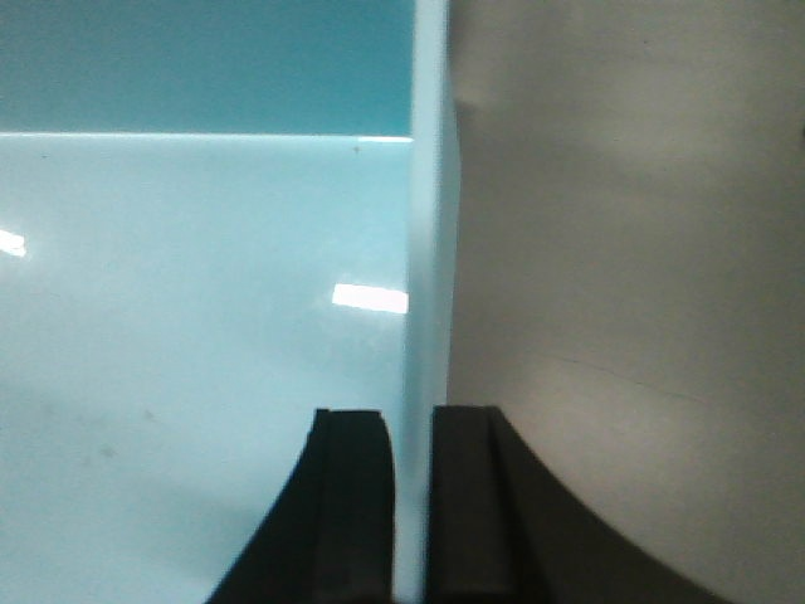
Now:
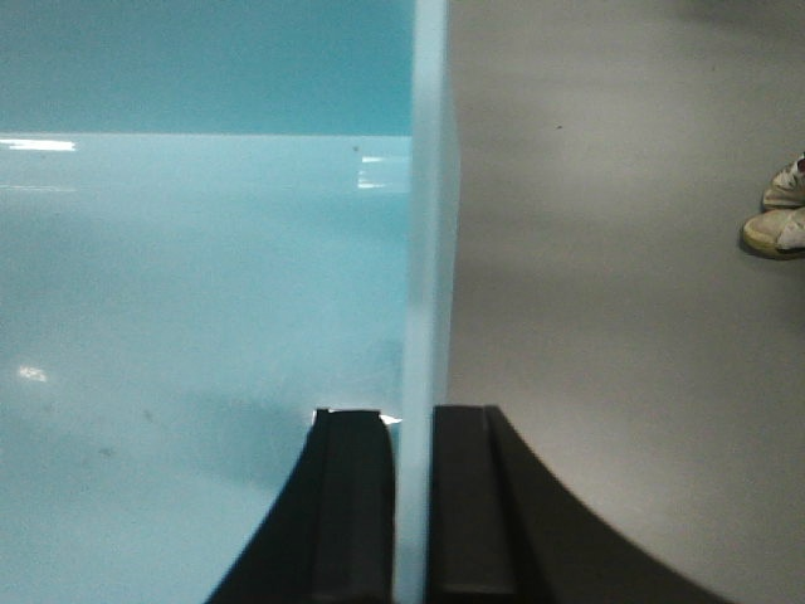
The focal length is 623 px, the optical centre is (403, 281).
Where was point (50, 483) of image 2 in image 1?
[51, 443]
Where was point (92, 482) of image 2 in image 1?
[92, 440]
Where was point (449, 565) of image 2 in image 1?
on the gripper
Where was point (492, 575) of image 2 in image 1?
on the gripper
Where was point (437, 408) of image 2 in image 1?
on the gripper
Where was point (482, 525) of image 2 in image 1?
on the gripper
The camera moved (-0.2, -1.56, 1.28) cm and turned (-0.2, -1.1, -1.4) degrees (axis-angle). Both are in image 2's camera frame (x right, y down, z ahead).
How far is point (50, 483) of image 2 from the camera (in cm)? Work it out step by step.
Same point in image 1: (51, 443)
Lens distortion: small
With the camera's turn undone = (51, 443) rotated by (0.2, 1.1, 1.4) degrees = (63, 431)
Disparity in y = 431 - 483 = -52 px
Pixels from centre = 431 - 281 = 150 px
Depth = (focal length · move down - pixels from centre · move ahead) / disparity = (623 · (-1.56) - 150 · 1.28) / (-52) = (-971.88 - 192) / (-52) = -1163.88 / (-52) = 22.4 cm
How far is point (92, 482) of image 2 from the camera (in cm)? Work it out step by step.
Same point in image 1: (92, 440)
Lens distortion: small
With the camera's turn undone = (92, 440) rotated by (0.2, 1.1, 1.4) degrees = (103, 429)
Disparity in y = 429 - 482 = -53 px
Pixels from centre = 429 - 281 = 148 px
Depth = (focal length · move down - pixels from centre · move ahead) / disparity = (623 · (-1.56) - 148 · 1.28) / (-53) = (-971.88 - 189.44) / (-53) = -1161.32 / (-53) = 21.9 cm
